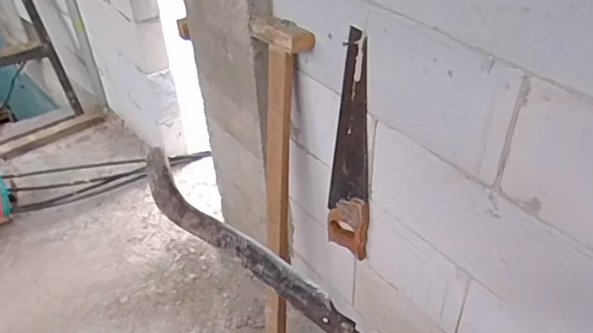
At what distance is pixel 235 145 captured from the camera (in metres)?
1.46

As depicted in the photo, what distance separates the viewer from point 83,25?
2.33 m

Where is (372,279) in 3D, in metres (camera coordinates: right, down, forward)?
(0.179, 0.264, 1.208)

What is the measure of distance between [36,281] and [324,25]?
124.2 cm

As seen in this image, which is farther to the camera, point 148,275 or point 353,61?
point 148,275

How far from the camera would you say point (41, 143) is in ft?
7.61

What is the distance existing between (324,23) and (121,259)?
121.1 centimetres

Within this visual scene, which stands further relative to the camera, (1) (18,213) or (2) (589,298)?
(1) (18,213)

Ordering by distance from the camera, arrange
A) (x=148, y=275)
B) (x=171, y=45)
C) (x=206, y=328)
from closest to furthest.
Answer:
(x=206, y=328) → (x=148, y=275) → (x=171, y=45)

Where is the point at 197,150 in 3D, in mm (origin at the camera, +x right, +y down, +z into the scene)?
(-401, -61, 2222)

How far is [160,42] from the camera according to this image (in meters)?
1.95

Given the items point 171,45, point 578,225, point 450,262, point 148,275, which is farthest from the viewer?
point 171,45

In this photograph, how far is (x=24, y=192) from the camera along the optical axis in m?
1.96

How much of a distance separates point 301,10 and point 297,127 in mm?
290

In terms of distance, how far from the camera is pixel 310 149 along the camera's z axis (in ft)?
4.01

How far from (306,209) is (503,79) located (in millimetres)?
749

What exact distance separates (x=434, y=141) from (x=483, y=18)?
0.23m

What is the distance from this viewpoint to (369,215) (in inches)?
44.23

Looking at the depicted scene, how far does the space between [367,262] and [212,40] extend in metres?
0.64

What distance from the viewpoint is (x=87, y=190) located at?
81.22 inches

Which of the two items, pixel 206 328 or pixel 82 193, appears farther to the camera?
pixel 82 193

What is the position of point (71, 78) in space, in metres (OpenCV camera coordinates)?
(-1.070, -0.412, 2.672)

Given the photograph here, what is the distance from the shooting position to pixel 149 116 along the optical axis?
2174 millimetres
